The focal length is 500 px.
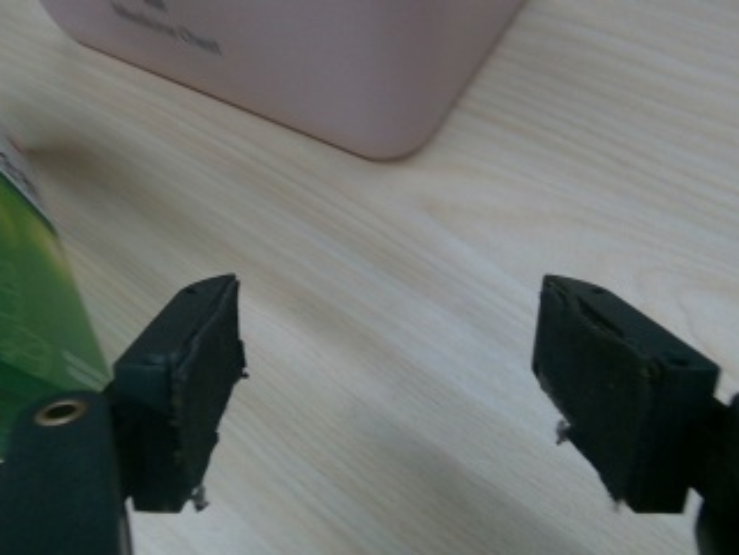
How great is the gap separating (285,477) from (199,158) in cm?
13.2

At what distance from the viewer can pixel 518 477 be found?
0.472ft

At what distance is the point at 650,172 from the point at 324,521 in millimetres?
168

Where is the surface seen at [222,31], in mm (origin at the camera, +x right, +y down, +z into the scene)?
(-52, -87, 175)

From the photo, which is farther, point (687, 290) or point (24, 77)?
point (24, 77)

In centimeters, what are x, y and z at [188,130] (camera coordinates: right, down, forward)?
(-7.9, -6.4, 21.3)

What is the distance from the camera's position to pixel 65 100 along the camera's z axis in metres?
0.23

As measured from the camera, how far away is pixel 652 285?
0.559 ft

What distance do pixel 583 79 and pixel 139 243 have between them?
19.4cm

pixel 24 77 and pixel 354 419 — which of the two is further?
pixel 24 77

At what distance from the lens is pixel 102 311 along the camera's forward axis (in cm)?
17.3

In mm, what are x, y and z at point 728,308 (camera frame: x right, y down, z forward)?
(115, 10, 166)

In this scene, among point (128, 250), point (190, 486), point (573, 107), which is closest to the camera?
point (190, 486)

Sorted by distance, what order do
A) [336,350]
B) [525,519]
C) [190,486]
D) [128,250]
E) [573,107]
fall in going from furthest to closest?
[573,107]
[128,250]
[336,350]
[525,519]
[190,486]

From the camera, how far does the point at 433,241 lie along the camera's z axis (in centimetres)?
18.2

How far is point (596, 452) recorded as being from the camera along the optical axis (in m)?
0.08

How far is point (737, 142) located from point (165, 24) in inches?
8.87

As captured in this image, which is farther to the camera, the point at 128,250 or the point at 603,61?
the point at 603,61

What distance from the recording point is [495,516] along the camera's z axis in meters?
0.14

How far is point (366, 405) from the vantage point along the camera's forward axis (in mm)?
155

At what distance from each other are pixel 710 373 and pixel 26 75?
0.29 meters

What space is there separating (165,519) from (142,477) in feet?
0.29

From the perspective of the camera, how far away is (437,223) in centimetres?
18.6
